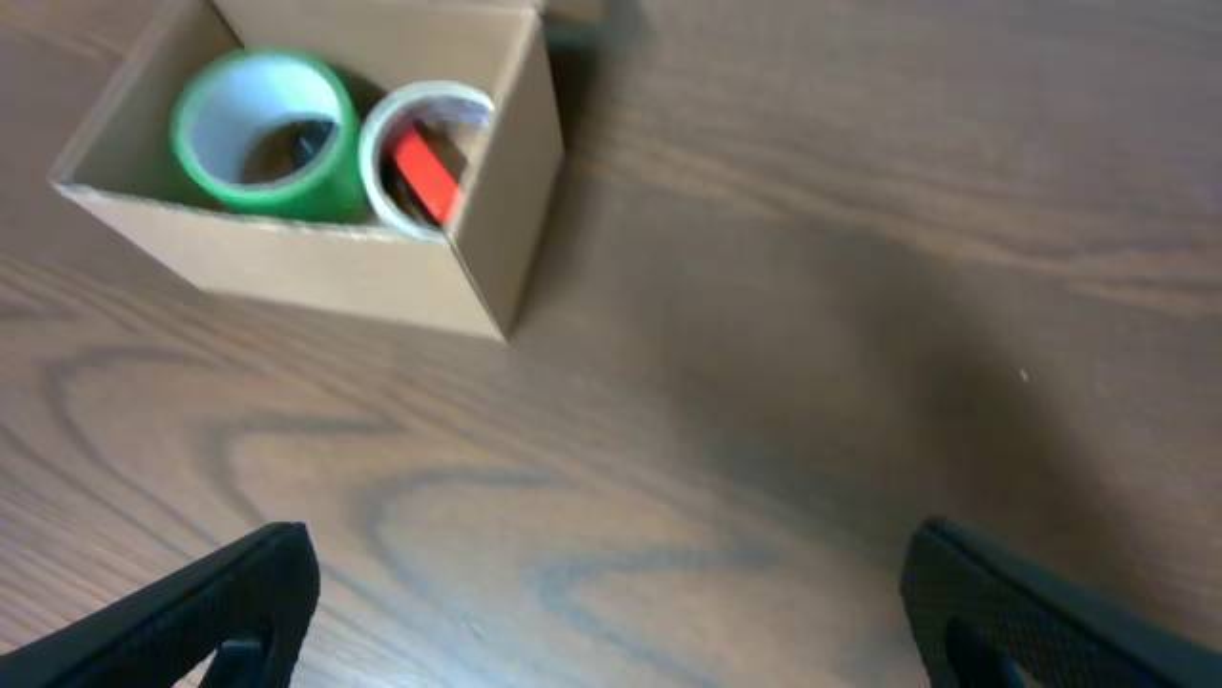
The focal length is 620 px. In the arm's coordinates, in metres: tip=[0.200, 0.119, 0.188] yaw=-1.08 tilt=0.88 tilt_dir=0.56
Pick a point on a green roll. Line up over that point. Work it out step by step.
Green roll: at (264, 98)
Spot straight below the gripper: (642, 616)
Gap right in the picture ≈ -0.203 m
Gap up in the picture ≈ 0.259 m
Picture right, in the arm's axes = (cos(yaw), sin(yaw)) = (cos(-1.08), sin(-1.08)) = (0.471, -0.882)
Picture up, in the arm's axes = (-sin(yaw), cos(yaw)) = (0.882, 0.471)
Move = gap right × picture right + gap up × picture up = -0.203 × (0.471, -0.882) + 0.259 × (0.882, 0.471) = (0.133, 0.301) m
New position = tip + move = (0.200, 0.119) + (0.133, 0.301) = (0.333, 0.420) m
Length of the move = √(0.133² + 0.301²) = 0.329 m
Lined up before the move (within 0.02 m)? 0.329 ≥ 0.02, so no
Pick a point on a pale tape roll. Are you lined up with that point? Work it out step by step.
Pale tape roll: at (430, 102)
Spot straight below the gripper: (642, 616)
Gap right in the picture ≈ -0.117 m
Gap up in the picture ≈ 0.272 m
Picture right, in the arm's axes = (cos(yaw), sin(yaw)) = (cos(-1.08), sin(-1.08)) = (0.471, -0.882)
Picture up, in the arm's axes = (-sin(yaw), cos(yaw)) = (0.882, 0.471)
Move = gap right × picture right + gap up × picture up = -0.117 × (0.471, -0.882) + 0.272 × (0.882, 0.471) = (0.185, 0.231) m
New position = tip + move = (0.200, 0.119) + (0.185, 0.231) = (0.385, 0.350) m
Length of the move = √(0.185² + 0.231²) = 0.296 m
Lined up (within 0.02 m)? 0.296 ≥ 0.02, so no
